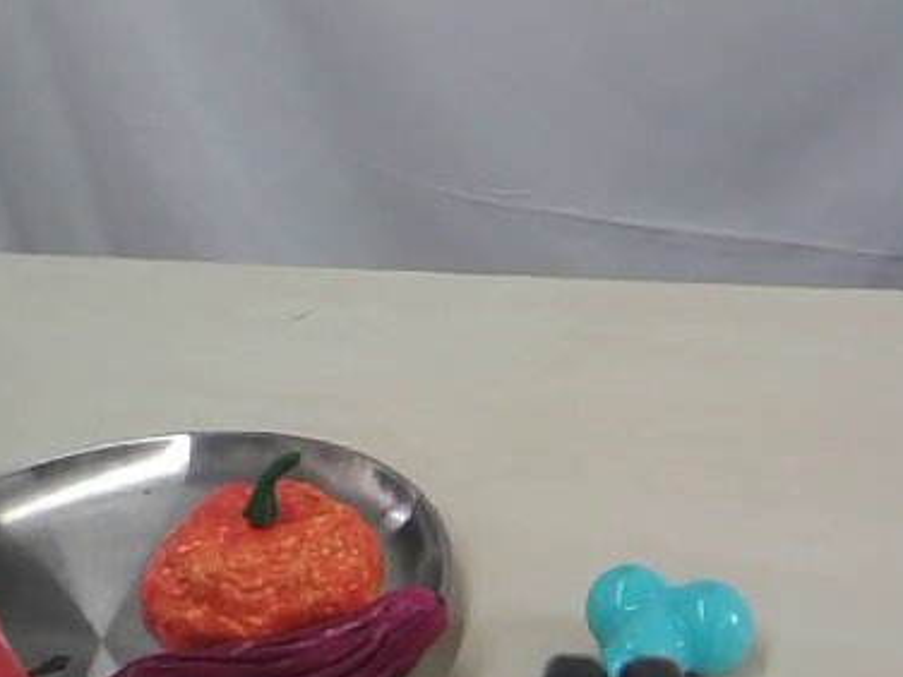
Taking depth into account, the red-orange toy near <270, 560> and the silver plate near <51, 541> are 0.160 meters apart.
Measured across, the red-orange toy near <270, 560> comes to 0.078 meters.
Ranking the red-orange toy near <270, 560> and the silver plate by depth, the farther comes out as the silver plate.
